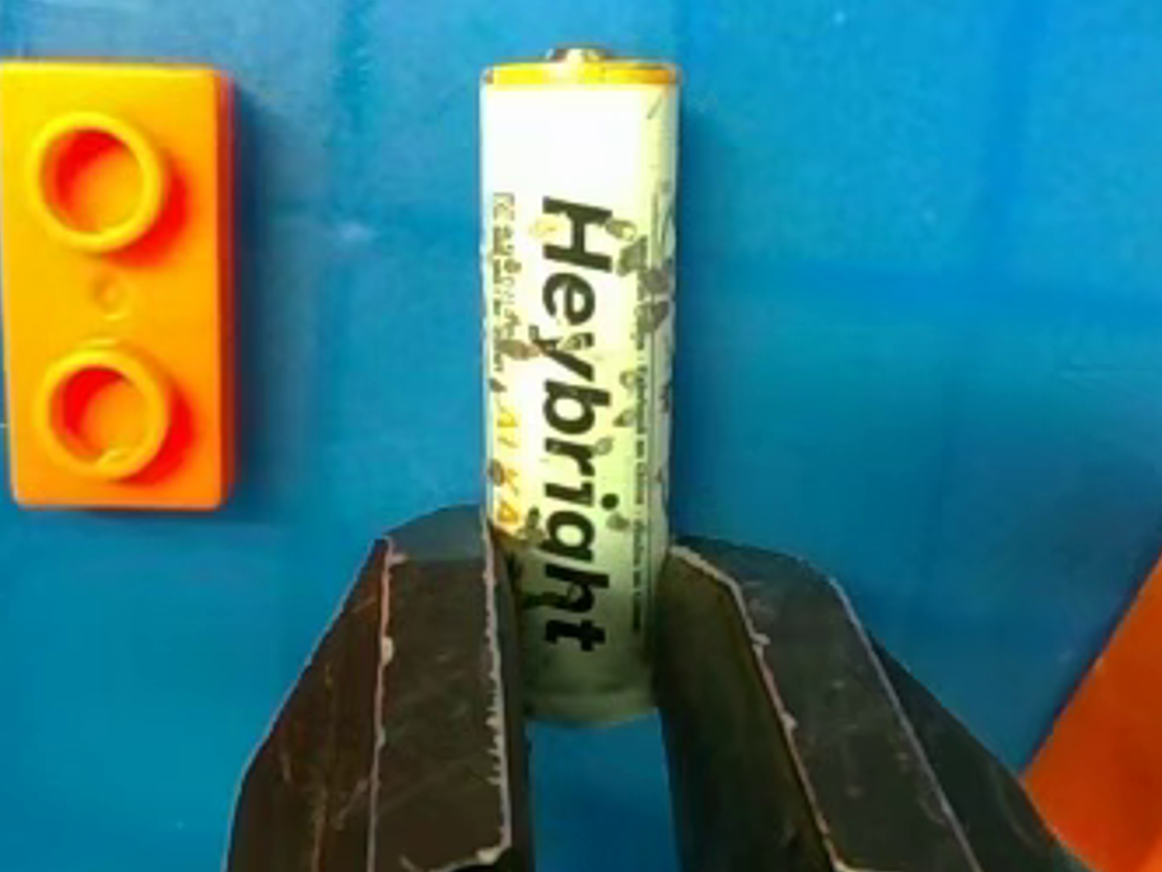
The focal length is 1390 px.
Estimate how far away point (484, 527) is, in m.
0.11
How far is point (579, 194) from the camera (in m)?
0.10
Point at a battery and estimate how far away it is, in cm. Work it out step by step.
Location: (582, 369)
Edge pixels: (579, 54), (579, 723)
Size in pixels = 723 - 54 = 669 px
True size ≈ 5.2 cm
Depth = focal length · true size / size in pixels = 1390 · 5.2 / 669 = 10.8 cm
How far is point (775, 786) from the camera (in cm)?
7.6
